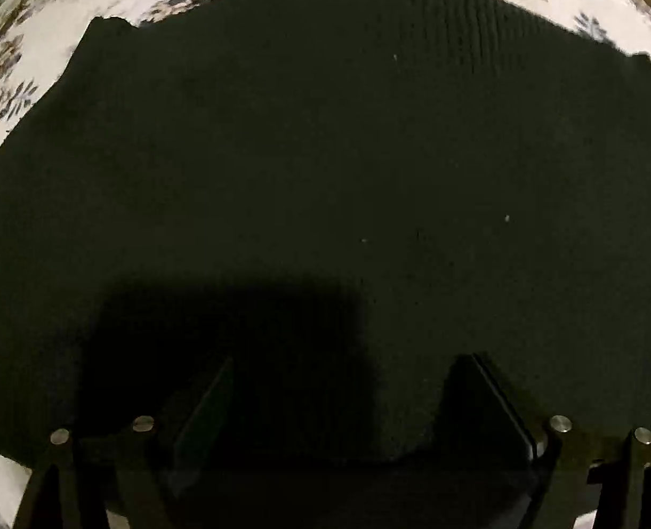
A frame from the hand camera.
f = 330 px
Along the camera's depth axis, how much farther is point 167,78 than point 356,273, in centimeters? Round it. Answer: 4 centimetres
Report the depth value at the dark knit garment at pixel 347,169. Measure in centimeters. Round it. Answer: 15 centimetres
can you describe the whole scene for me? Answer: a large dark piece of cloth, with some ribbing near its top edge, is spread over a pale surface with a floral pattern. the black gripper reaches in from the bottom, and a dark shadow falls on the cloth near it. a few tiny pale specks show on the fabric.
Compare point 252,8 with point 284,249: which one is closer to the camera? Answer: point 284,249
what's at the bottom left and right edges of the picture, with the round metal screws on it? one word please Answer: gripper
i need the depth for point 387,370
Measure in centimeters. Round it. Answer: 13 centimetres
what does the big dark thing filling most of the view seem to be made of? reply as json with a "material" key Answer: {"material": "fabric"}
